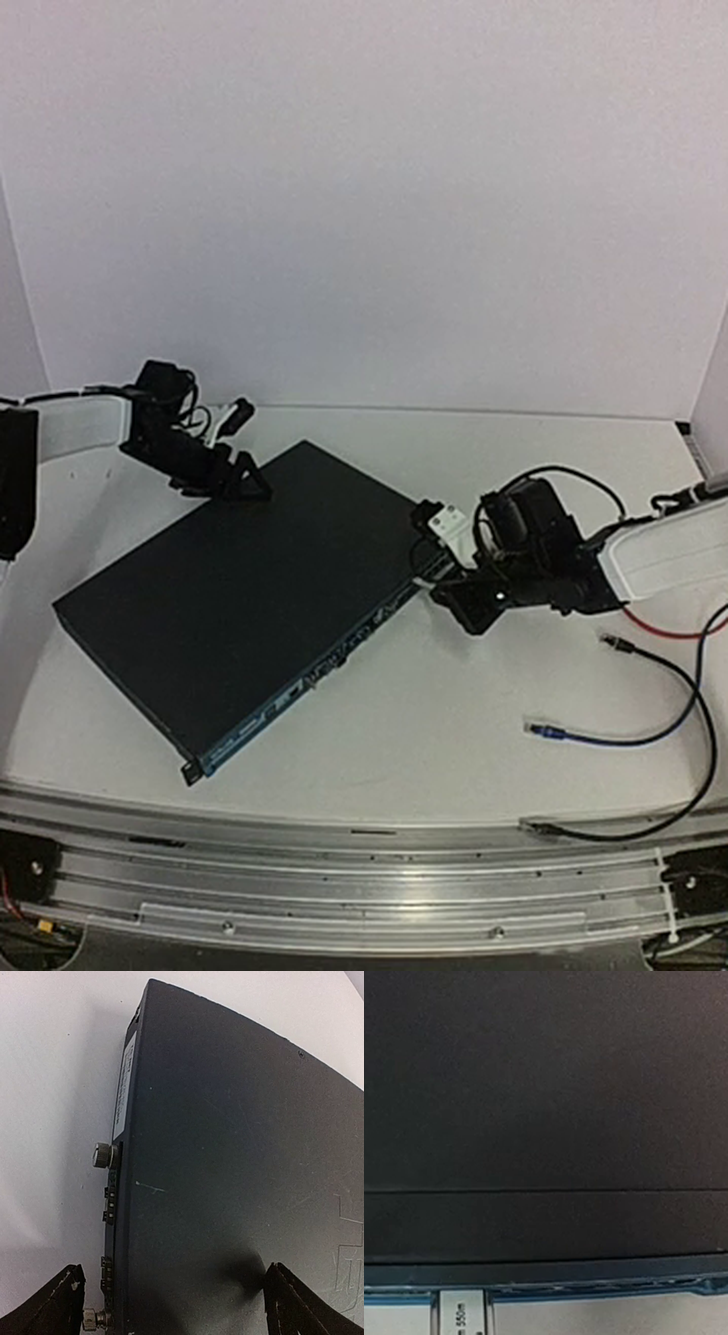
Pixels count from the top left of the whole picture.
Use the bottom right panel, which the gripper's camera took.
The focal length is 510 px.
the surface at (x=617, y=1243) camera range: 11.0 centimeters
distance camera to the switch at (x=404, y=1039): 12.1 centimeters
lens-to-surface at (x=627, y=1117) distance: 12.4 centimeters
